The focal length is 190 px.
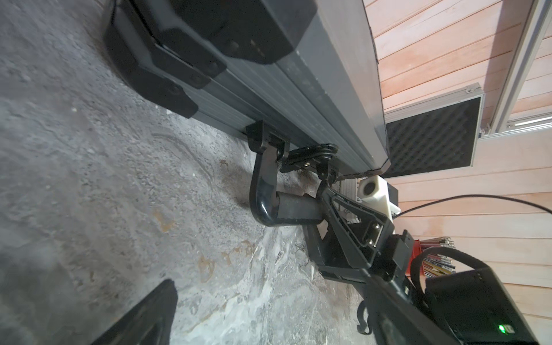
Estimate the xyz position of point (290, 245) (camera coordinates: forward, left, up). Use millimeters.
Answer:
(217, -22, -72)

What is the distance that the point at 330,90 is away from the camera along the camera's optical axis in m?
0.107

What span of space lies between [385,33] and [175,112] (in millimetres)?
564

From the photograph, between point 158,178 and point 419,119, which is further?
point 419,119

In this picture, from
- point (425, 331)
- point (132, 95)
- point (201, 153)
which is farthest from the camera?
point (201, 153)

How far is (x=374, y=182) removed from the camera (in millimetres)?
262

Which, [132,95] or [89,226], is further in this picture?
[132,95]

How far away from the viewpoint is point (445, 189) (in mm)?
691

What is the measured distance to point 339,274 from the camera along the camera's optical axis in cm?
20.9

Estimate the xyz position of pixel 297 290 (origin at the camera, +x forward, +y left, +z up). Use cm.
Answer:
(21.6, -3.0, -11.8)

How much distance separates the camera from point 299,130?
150mm

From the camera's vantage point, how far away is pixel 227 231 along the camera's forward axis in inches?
5.90

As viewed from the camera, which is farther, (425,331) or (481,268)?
(481,268)

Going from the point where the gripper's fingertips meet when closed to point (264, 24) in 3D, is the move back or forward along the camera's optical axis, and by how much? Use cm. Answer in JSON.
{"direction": "back", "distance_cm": 2.9}

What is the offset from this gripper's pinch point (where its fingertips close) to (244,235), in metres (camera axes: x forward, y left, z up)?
(0.068, 0.023, 0.004)

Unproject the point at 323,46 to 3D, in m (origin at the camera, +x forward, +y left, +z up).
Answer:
(0.087, -0.023, 0.055)

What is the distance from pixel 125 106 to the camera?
0.352 feet

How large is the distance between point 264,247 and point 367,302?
10.3 cm

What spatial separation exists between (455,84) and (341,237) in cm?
66.3

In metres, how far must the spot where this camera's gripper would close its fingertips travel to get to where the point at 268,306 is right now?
0.099

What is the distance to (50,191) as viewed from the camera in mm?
80

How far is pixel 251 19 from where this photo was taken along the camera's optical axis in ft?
0.212

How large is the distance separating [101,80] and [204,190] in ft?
0.260

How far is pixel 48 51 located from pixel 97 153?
4.5 centimetres

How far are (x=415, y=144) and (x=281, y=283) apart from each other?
45.1cm

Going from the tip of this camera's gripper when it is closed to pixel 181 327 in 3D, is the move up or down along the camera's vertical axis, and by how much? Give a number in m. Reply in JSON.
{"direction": "down", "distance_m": 0.032}

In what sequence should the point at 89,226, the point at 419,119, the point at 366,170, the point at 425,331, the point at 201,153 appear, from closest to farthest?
the point at 425,331
the point at 89,226
the point at 201,153
the point at 366,170
the point at 419,119
